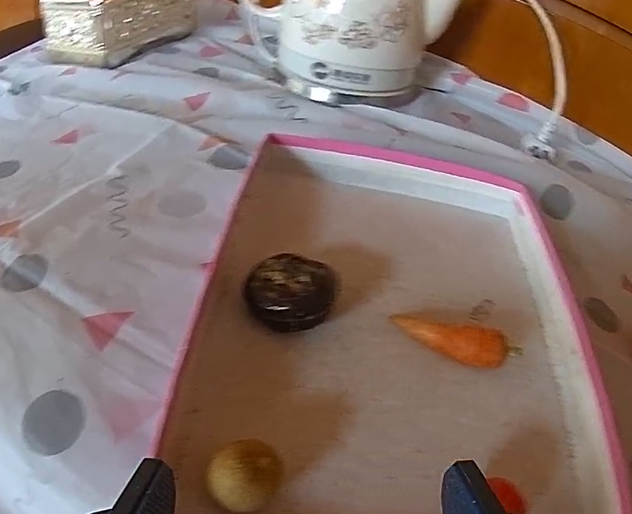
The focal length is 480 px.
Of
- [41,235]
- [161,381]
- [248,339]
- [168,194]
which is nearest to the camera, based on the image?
[161,381]

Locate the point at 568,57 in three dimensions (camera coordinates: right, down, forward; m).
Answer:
(0.283, -0.238, 0.464)

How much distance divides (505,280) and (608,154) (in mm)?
310

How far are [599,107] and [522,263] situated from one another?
1.026 feet

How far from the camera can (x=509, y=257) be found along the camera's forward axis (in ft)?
1.003

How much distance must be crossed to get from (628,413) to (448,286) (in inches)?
5.24

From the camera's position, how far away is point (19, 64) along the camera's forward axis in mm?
517

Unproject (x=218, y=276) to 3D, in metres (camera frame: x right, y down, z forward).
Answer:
(-0.046, 0.009, 0.226)

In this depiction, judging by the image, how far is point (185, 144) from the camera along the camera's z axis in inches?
14.06

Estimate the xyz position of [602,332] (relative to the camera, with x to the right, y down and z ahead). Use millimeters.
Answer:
(186, 42, 272)

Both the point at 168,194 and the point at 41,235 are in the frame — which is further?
the point at 168,194

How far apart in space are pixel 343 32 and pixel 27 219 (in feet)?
1.020

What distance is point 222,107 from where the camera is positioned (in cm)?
42.0

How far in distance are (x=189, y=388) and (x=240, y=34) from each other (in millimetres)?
534

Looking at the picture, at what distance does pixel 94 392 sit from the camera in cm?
19.2

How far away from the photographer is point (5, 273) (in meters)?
0.237

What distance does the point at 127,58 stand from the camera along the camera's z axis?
0.516 metres

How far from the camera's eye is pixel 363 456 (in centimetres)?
18.5

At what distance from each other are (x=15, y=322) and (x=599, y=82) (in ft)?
1.914

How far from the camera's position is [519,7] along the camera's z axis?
0.463 metres

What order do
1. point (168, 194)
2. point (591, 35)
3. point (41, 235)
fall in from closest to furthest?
1. point (41, 235)
2. point (168, 194)
3. point (591, 35)

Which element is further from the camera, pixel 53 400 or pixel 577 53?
pixel 577 53

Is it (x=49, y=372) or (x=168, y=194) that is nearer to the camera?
(x=49, y=372)
